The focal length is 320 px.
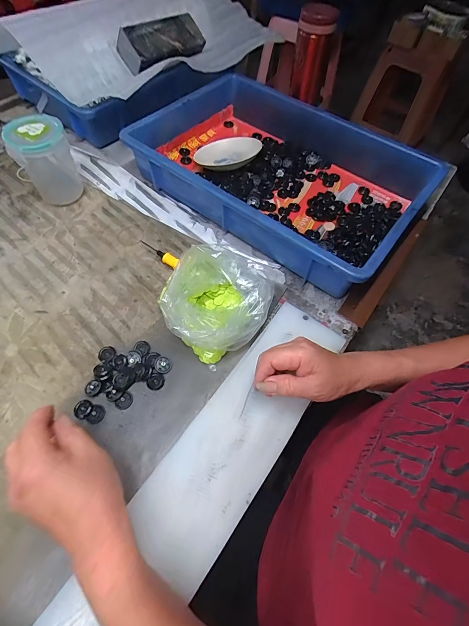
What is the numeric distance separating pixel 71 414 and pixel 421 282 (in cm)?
121.7

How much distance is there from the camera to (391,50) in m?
1.155

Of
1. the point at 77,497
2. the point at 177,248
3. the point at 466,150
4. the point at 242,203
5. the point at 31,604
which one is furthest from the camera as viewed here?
the point at 466,150

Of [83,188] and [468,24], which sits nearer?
[83,188]

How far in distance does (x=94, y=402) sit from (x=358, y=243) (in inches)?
15.85

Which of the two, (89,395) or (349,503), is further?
(89,395)

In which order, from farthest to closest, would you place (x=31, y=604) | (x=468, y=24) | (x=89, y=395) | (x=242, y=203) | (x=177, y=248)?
(x=468, y=24) → (x=177, y=248) → (x=242, y=203) → (x=89, y=395) → (x=31, y=604)

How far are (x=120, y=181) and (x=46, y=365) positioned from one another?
0.327 m

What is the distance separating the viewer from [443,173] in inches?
18.31

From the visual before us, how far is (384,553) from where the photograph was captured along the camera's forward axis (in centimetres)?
18.9

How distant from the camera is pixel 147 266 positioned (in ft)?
1.483

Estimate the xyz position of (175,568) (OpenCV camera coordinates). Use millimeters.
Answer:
(-51, 218, 268)

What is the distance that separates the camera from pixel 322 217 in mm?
501

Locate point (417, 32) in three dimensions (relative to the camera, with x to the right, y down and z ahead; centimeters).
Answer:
(58.1, -88.7, 99.9)

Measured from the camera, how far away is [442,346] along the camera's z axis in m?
0.347

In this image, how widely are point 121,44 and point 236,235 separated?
0.384m

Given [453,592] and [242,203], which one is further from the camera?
[242,203]

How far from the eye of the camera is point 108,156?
56.1cm

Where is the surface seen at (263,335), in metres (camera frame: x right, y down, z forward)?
(0.037, 0.028, 0.394)

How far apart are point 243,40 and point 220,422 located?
78.8cm

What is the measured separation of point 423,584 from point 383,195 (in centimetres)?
52.2

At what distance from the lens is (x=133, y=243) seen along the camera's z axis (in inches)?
18.55

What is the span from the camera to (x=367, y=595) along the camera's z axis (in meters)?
0.184
